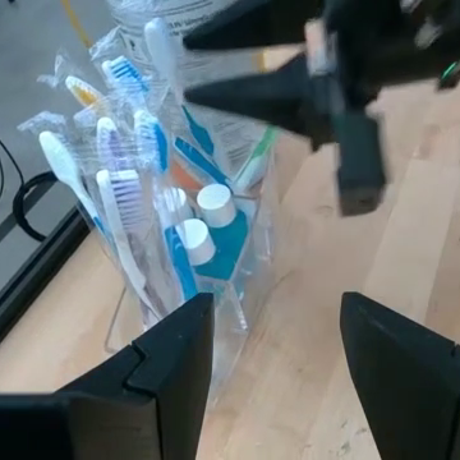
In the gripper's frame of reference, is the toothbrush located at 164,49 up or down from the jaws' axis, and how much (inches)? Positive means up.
3.0
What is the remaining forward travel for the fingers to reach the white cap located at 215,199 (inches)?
6.3
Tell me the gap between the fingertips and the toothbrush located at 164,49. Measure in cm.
20.6
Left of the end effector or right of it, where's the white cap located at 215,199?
left
